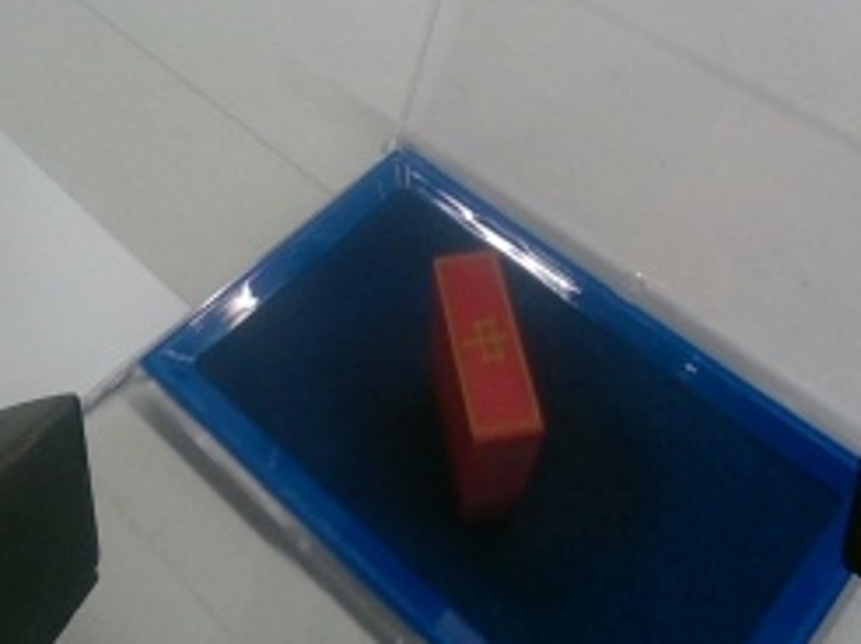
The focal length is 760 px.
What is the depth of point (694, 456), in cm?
14.8
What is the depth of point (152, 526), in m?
0.160
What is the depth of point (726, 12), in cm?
23.1
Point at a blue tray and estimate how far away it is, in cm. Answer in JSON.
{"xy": [617, 610], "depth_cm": 13.5}
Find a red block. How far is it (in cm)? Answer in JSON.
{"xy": [484, 379], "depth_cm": 11.0}
